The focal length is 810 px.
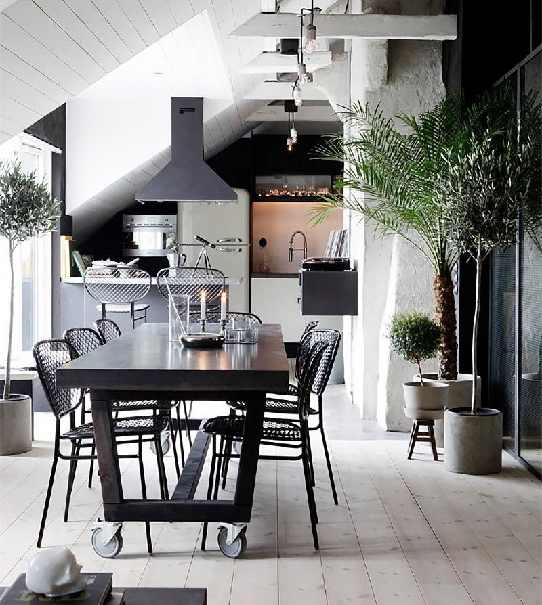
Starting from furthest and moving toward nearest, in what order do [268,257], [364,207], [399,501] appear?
[268,257], [364,207], [399,501]

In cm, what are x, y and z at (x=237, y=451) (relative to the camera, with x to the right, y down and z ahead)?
(-22, 99, 540)

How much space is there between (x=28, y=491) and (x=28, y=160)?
4418 mm

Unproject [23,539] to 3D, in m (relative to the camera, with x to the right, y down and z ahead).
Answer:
(-1.12, 1.07, 3.68)

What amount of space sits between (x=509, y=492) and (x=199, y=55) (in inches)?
186

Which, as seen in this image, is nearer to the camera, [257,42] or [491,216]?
[491,216]

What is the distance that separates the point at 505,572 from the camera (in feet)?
10.8

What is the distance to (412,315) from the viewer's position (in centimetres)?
550

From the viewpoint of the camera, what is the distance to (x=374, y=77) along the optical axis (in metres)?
6.35

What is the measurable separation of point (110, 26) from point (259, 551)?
3.47 m

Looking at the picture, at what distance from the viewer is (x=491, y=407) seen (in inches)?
233

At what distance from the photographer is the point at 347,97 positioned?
7965mm

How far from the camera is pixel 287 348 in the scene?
11164 mm

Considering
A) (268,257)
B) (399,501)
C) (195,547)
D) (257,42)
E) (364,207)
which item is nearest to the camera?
(195,547)

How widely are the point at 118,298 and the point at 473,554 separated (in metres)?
5.43

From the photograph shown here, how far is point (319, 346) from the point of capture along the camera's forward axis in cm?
411

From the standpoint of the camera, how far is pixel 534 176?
474 cm

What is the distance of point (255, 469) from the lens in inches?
135

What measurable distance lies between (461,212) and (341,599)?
8.47ft

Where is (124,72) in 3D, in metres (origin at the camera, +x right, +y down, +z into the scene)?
(-1.39, -2.18, 7.72)

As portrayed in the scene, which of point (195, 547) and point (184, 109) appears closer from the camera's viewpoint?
point (195, 547)

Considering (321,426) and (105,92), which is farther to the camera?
(105,92)

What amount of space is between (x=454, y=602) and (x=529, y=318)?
244cm
